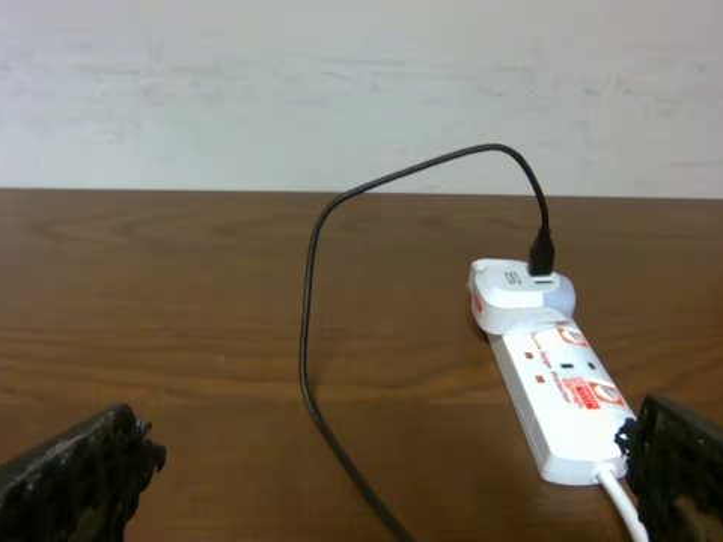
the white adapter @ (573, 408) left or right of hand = right
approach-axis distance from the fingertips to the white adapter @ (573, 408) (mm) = 155
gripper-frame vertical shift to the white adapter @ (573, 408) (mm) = 123 down
